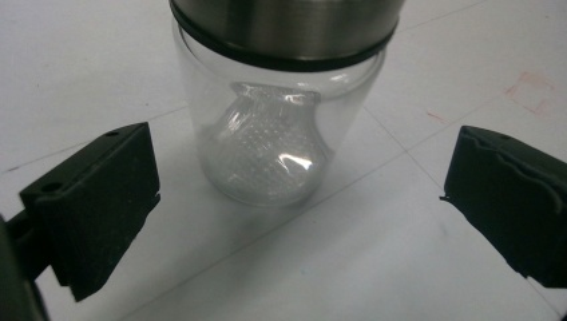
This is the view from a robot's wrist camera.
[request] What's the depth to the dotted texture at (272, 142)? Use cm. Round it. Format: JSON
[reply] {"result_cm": 17}
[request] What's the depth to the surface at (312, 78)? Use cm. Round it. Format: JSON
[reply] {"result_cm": 20}
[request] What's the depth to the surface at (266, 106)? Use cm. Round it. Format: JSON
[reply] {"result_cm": 18}
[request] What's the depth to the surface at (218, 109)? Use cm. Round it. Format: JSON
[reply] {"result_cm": 18}
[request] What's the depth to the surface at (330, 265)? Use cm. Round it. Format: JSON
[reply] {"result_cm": 14}
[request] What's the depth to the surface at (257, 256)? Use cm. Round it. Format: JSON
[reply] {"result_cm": 14}
